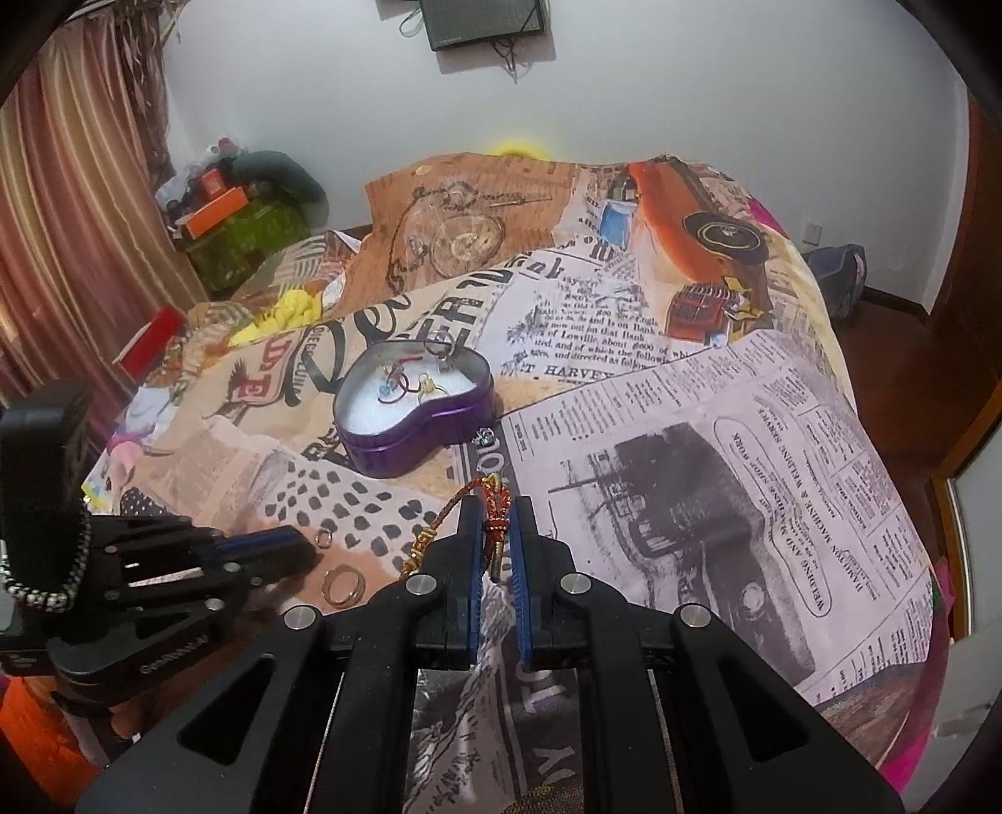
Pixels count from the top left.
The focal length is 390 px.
1. What's the minimum gripper opening that fits around the purple heart-shaped tin (cm)?
10.3
2. Along the viewing direction, how far away is the purple heart-shaped tin (cm)?
21.4
3. How far into the scene is the cloth, counting from the camera (cm)?
19.8
4. Based on this photo, what's the distance between the purple heart-shaped tin near (401, 448) and the cloth near (721, 439) (cm)?
18.6
